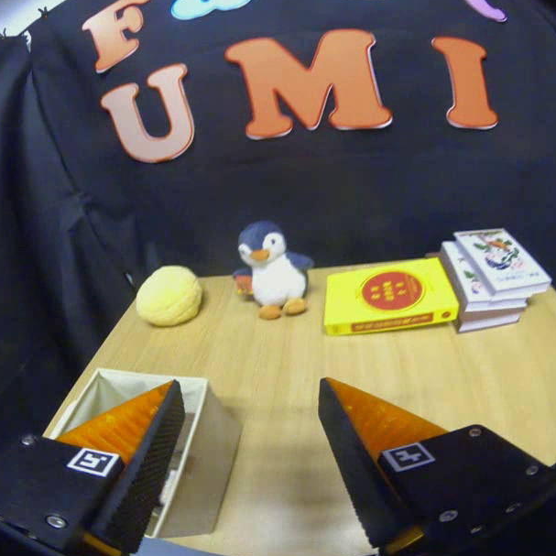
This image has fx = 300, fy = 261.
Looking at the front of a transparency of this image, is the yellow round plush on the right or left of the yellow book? left
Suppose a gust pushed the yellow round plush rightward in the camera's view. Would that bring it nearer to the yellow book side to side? yes
